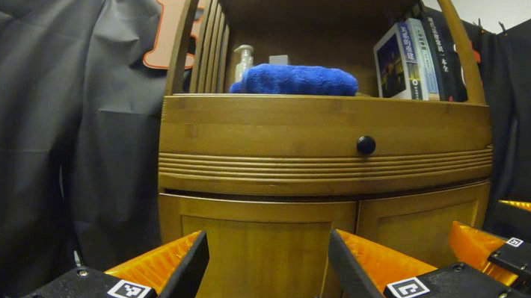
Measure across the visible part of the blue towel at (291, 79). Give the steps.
Physical size ≈ 17.1 cm
Endpoints: (242, 78), (357, 81)
Size in pixels = √((357 - 242)² + (81 - 78)²) = 115 px
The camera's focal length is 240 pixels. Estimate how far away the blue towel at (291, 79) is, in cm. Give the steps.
Depth = focal length · physical size / size in pixels = 240 · 17.1 / 115 = 35.7 cm
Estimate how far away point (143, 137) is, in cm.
59.9
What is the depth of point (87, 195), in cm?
47.7
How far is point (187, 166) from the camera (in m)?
0.290
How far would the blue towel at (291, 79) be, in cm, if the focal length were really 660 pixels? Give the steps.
Depth = focal length · physical size / size in pixels = 660 · 17.1 / 115 = 98.1 cm
